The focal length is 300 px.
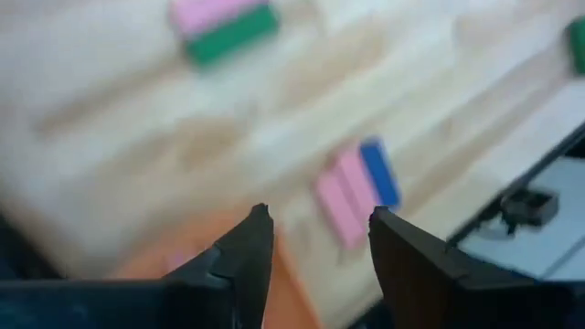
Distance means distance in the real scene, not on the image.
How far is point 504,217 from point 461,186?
68 millimetres

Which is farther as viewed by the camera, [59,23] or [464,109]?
[464,109]

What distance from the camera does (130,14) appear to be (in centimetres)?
20.5

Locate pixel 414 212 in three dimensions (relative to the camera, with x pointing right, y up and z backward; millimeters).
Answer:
(135, -51, -333)

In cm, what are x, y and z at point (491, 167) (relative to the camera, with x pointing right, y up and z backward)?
(24.7, 0.0, -37.0)

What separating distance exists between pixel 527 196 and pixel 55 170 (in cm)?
47.9

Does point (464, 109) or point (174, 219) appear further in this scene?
point (464, 109)

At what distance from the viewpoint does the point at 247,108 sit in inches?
9.68

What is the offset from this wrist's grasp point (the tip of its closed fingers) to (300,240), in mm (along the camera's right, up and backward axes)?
(-5, -52, -175)

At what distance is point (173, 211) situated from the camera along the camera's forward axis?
0.779 ft

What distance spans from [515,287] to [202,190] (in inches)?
8.95

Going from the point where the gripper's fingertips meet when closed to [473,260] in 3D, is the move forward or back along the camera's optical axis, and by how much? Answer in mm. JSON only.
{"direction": "back", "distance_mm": 43}

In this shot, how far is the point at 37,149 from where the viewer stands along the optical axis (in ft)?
0.652

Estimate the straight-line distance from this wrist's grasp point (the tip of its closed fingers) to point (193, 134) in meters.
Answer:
0.160

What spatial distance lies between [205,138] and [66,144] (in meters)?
0.094

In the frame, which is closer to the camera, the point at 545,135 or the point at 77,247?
the point at 77,247

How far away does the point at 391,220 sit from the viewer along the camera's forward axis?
0.091 metres

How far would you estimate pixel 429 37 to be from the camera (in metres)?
0.302

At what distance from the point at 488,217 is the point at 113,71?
0.430 metres

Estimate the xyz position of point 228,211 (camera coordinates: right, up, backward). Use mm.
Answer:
(-57, -38, -254)

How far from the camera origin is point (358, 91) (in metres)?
0.282

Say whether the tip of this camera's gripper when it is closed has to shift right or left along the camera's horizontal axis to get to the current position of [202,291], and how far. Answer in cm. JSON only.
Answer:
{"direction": "left", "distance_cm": 2.4}

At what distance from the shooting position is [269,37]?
0.796ft

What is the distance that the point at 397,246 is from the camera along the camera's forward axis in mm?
81

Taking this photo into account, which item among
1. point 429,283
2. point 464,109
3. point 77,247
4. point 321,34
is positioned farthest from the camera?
point 464,109

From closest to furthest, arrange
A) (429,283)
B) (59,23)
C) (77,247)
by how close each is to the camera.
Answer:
(429,283) < (59,23) < (77,247)

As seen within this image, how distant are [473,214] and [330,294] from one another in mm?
213
